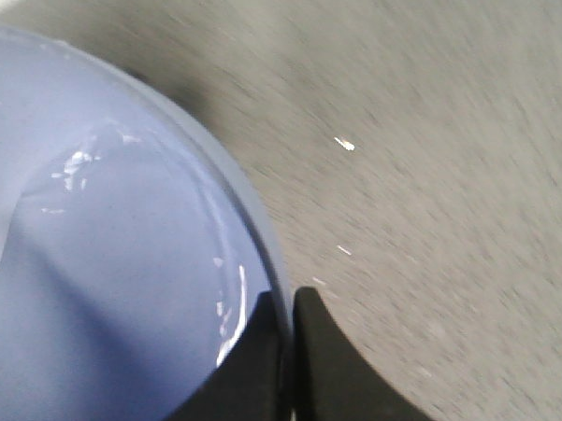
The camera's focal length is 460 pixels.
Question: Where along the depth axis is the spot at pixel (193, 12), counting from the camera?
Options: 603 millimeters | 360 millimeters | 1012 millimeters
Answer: 360 millimeters

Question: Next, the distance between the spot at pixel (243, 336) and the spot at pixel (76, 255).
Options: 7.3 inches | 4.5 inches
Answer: 4.5 inches

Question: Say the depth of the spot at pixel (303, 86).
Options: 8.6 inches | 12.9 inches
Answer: 12.9 inches

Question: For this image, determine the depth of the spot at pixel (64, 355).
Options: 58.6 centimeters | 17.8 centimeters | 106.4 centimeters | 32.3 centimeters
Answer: 17.8 centimeters

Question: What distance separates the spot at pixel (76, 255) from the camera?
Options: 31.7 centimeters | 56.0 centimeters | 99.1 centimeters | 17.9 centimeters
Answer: 17.9 centimeters

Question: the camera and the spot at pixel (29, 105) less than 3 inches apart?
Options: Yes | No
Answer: No

